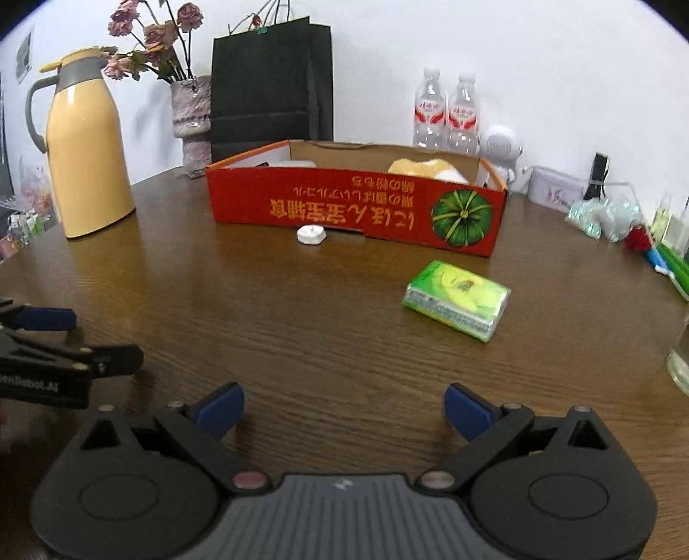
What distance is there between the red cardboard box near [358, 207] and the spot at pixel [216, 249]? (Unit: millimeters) 147 mm.
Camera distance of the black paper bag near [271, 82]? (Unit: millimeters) 486 mm.
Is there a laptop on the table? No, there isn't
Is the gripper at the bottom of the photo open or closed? The gripper is open.
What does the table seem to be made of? Wood
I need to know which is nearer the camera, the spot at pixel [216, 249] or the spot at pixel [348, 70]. The spot at pixel [216, 249].
